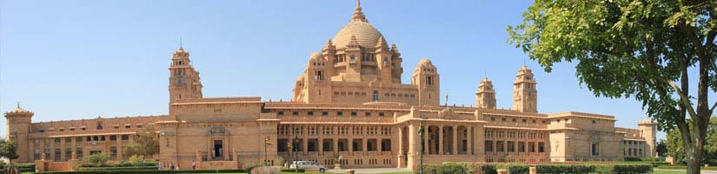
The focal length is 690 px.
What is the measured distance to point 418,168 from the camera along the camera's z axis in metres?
52.0

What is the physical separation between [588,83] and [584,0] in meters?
3.94

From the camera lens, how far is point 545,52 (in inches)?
963

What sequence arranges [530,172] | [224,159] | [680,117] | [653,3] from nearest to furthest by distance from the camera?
1. [653,3]
2. [680,117]
3. [530,172]
4. [224,159]

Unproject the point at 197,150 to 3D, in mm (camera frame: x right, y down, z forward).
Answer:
(-17180, 6826, 73562)

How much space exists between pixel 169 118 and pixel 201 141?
470 centimetres

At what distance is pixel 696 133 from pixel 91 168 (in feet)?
182

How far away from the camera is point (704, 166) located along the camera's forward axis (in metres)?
73.2

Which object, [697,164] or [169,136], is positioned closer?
[697,164]

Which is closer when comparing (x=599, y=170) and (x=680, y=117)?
(x=680, y=117)

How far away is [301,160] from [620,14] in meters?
58.3

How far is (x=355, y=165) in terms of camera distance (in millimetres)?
79312

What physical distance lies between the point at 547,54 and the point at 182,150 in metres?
59.3

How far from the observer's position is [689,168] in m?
23.0

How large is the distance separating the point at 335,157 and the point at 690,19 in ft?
200

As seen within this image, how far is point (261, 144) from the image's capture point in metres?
75.9

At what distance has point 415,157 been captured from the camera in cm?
7631

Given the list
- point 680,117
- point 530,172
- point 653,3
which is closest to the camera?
point 653,3

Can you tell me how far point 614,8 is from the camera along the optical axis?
22078 millimetres

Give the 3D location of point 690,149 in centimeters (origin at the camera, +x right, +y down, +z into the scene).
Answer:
(1112, 208, 2306)

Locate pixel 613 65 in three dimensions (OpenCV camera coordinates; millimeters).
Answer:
(8657, -724, 23406)

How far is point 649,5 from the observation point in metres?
20.6
